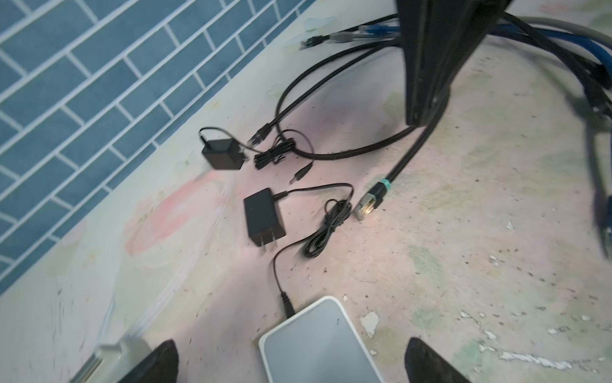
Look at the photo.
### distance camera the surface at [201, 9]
465 millimetres.

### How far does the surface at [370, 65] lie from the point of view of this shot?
380 millimetres.

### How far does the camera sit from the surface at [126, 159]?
448 millimetres.

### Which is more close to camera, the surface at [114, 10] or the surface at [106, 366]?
The surface at [106, 366].

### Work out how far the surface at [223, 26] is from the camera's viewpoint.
505 millimetres.

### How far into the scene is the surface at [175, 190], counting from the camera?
353 millimetres.

